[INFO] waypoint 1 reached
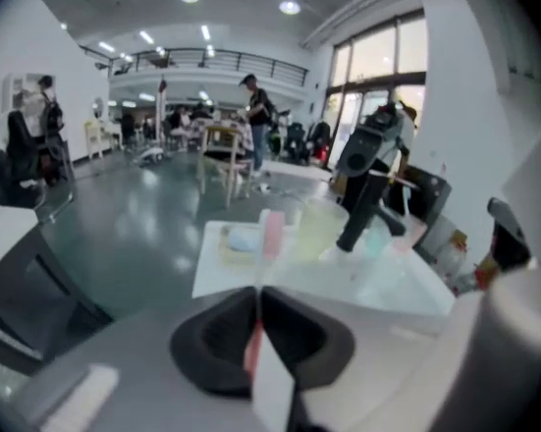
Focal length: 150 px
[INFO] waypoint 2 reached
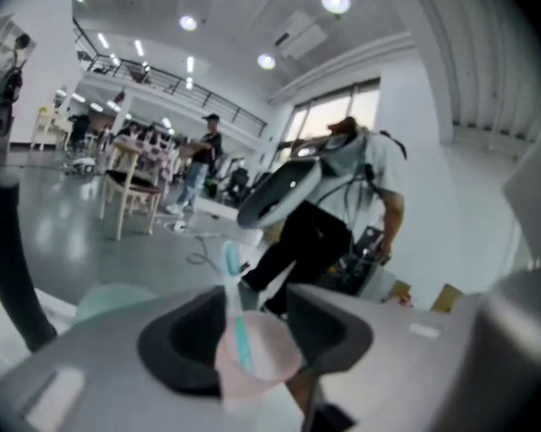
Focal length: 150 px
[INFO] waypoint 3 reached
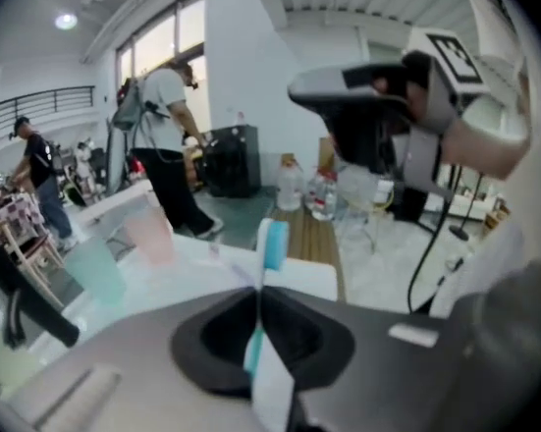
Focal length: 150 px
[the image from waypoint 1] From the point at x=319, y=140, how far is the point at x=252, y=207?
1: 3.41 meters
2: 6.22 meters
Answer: 1
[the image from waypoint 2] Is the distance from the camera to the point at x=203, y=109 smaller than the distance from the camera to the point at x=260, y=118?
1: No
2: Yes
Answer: 2
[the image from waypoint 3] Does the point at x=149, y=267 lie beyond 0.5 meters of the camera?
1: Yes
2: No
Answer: 2
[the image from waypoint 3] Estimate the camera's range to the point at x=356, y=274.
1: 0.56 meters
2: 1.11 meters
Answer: 2
